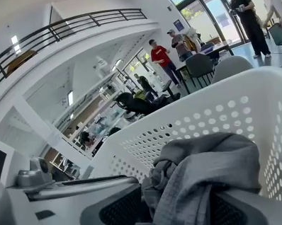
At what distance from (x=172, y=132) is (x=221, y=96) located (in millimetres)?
76

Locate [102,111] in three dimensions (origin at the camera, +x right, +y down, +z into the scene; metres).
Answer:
(-0.864, -0.036, 2.467)

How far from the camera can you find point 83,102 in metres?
2.63

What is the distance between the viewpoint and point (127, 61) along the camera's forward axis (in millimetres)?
5328

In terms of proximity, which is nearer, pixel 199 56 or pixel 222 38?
pixel 199 56

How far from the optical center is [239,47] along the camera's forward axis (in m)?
2.62

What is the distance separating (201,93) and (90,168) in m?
0.28

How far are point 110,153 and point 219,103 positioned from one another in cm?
27.2

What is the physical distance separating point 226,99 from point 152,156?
202mm

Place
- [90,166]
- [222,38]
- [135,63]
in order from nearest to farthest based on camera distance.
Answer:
[90,166], [222,38], [135,63]

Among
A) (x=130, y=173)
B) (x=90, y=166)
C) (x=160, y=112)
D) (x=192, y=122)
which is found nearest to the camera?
(x=192, y=122)

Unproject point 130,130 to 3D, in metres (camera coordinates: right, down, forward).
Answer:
(-0.019, 0.032, 0.193)

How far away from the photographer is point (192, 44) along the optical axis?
3510 millimetres

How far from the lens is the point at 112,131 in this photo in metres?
2.63

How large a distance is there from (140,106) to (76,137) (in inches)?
58.87

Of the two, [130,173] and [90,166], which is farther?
[130,173]

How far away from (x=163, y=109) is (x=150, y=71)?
18.637ft

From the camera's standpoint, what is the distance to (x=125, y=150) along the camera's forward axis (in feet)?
0.93

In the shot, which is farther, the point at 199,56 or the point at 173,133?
the point at 199,56

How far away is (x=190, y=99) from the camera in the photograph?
5.02 inches

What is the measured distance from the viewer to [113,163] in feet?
0.88

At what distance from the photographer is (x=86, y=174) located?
0.22 meters

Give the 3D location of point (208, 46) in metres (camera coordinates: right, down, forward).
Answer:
(1.348, -1.540, 1.923)
